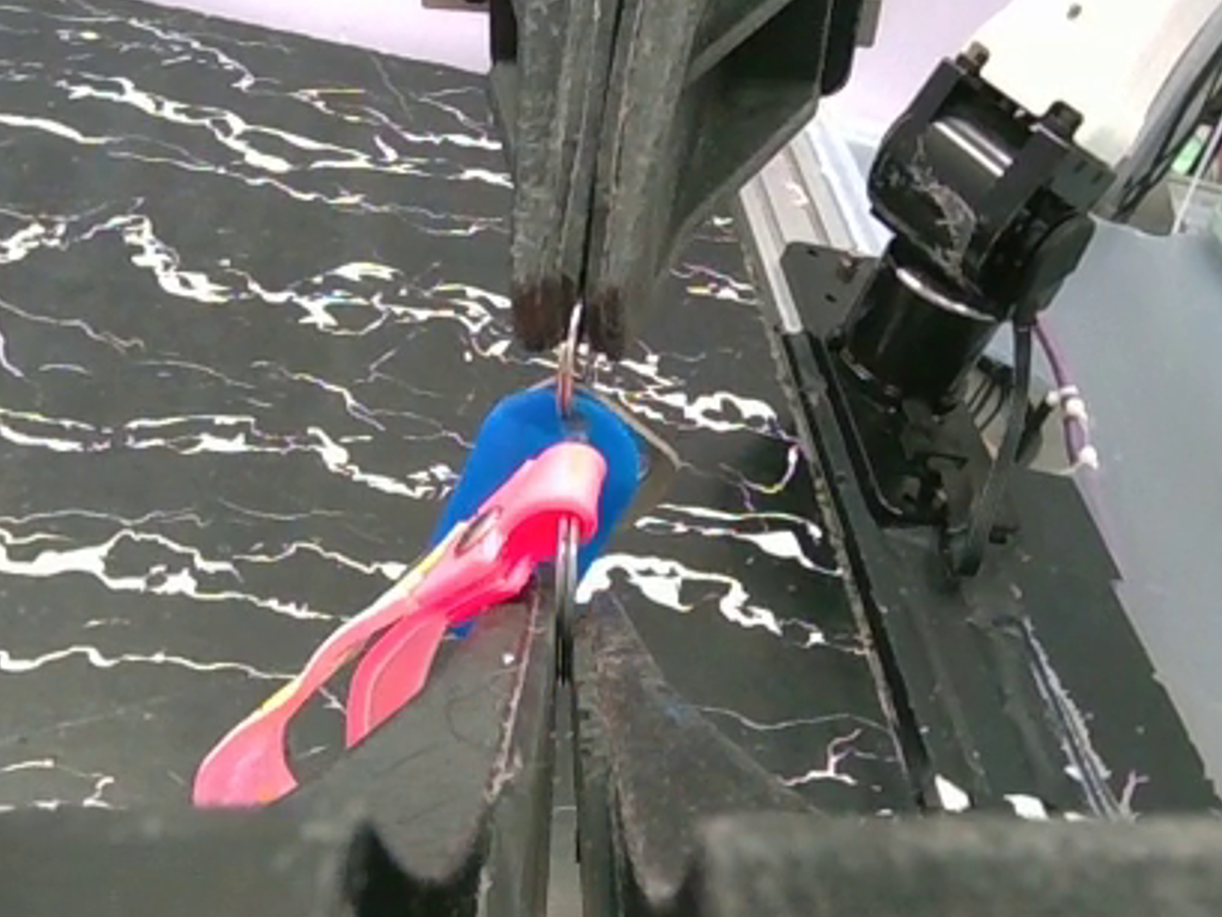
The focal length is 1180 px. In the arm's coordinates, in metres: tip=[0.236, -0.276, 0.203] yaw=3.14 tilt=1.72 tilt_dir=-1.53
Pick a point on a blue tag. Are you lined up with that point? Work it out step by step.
Blue tag: at (521, 428)
Where the gripper would land if lowered straight down: (561, 616)
Error right in the image: about -0.010 m
Error up in the image: about 0.017 m
Image right, in the arm's axes = (cos(yaw), sin(yaw)) = (cos(3.14), sin(3.14)) = (-1.000, 0.002)
Image up, in the arm's axes = (-sin(yaw), cos(yaw)) = (-0.002, -1.000)
Move = error right * image right + error up * image up = -0.010 * (-1.000, 0.002) + 0.017 * (-0.002, -1.000) = (0.010, -0.017) m
Goal = tip + move = (0.236, -0.276) + (0.010, -0.017) = (0.246, -0.293) m
Length of the move = sqrt(0.010^2 + (-0.017)^2) = 0.01972 m
Lined up (within 0.02 m)? 0.01972 < 0.02, so yes
